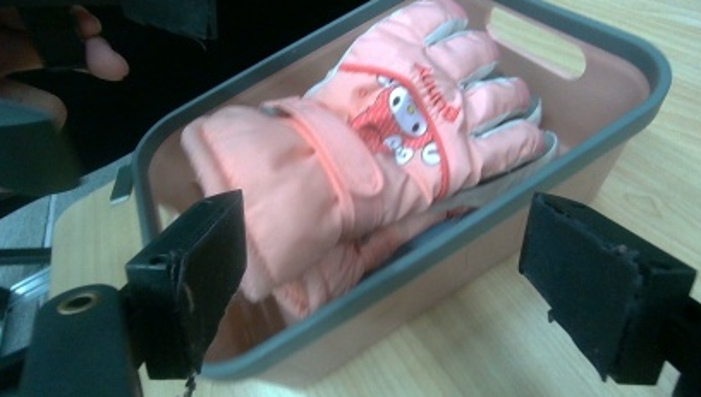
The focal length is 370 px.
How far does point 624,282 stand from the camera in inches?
2.46

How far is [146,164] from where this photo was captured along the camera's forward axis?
250mm

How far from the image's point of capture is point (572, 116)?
0.239 meters

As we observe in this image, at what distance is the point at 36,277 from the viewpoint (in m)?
1.182

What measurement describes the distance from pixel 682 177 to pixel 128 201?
1.437 ft

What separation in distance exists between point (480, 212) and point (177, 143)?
21.7cm

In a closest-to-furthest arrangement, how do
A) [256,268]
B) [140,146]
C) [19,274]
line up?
[256,268] < [140,146] < [19,274]

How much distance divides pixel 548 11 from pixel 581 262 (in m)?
0.200

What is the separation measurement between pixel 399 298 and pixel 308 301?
0.044 m

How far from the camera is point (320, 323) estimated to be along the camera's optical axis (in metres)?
0.147

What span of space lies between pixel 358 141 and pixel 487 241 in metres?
0.083

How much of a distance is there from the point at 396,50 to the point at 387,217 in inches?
3.27

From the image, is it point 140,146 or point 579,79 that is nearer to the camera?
point 579,79

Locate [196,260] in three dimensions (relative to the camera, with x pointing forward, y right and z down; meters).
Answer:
(0.068, -0.028, 0.011)

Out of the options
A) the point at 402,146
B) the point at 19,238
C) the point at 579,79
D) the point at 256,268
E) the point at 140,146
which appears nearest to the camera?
the point at 256,268

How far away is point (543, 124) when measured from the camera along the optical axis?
267mm

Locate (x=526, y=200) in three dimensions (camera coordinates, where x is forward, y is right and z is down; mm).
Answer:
(161, 76, 1)

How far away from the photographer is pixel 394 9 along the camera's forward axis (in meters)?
0.284

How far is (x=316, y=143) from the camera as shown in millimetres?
153

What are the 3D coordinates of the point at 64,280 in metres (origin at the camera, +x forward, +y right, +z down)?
(0.319, -0.248, 0.072)

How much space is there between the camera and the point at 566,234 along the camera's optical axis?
2.95 inches

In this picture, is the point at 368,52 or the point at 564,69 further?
the point at 564,69

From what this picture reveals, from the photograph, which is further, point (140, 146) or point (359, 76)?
point (140, 146)
